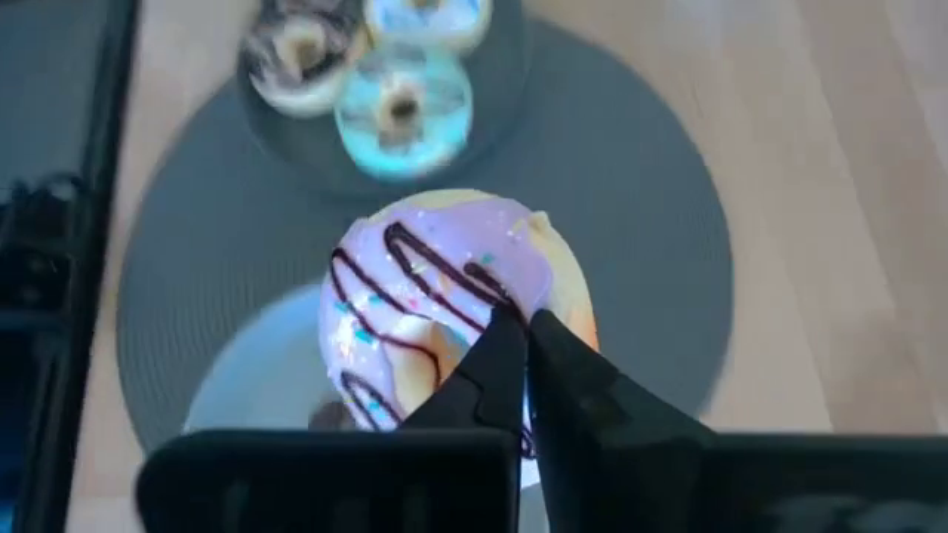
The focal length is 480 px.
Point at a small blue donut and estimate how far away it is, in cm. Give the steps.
Position in the image: (403, 105)
Edge pixels: (335, 113), (471, 113)
Span in pixels = 471 − 335 = 136 px
Real span ≈ 8.1 cm
Depth = focal length × real span / span in pixels = 480 × 8.1 / 136 = 28.6 cm
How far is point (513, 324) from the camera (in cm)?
9.9
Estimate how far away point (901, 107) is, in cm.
28.3
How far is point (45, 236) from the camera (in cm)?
29.4
